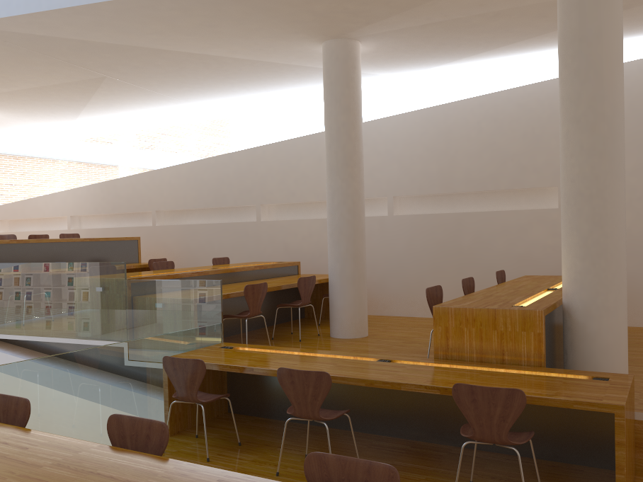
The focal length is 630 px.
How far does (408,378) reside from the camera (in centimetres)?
394

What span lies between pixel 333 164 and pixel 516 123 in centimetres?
251

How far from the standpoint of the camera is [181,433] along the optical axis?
4848 millimetres

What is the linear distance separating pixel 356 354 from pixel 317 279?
2.87 meters

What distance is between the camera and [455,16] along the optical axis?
6185mm

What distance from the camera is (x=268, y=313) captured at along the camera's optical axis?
794 cm

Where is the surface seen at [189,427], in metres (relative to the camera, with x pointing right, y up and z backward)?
(-1.06, -1.49, -4.97)

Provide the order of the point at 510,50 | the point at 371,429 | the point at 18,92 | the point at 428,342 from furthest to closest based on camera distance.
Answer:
the point at 18,92
the point at 510,50
the point at 428,342
the point at 371,429

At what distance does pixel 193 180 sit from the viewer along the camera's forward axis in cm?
1032

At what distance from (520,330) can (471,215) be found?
3.99 metres

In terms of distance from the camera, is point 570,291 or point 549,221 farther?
point 549,221

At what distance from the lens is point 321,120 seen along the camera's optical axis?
30.4ft

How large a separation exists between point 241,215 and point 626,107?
18.6ft

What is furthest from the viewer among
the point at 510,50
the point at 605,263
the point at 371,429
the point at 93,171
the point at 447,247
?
the point at 93,171

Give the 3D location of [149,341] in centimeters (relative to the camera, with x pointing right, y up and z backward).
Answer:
(-132, -77, -478)

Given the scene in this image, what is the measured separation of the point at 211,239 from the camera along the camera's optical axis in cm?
1016

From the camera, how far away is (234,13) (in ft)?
20.1

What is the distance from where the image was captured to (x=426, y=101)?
8.47 meters

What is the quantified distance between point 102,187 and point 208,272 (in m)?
5.34

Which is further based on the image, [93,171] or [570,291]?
[93,171]

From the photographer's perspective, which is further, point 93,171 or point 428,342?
point 93,171

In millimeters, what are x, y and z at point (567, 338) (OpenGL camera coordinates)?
(1778, -707, -4573)

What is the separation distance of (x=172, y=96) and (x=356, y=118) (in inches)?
149
